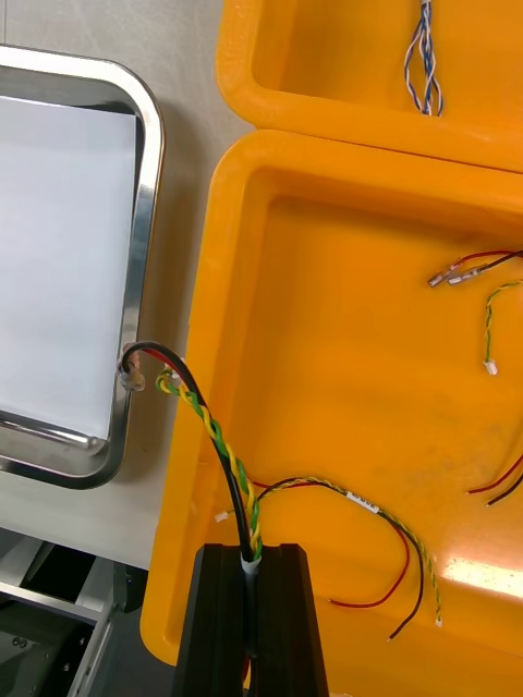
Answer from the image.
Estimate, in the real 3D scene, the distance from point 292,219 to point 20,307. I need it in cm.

19.2 cm.

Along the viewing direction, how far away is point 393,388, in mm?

266 mm.

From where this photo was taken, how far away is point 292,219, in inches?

10.0 in.

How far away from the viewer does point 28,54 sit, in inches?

8.9 in.

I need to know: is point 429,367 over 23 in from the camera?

No.

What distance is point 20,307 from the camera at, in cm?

29.2 cm.

